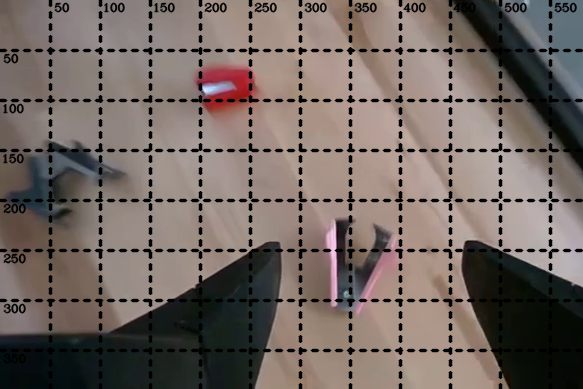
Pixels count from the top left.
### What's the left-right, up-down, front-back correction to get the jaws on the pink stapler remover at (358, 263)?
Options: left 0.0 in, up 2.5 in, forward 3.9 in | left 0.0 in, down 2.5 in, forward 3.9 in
left 0.0 in, down 2.5 in, forward 3.9 in

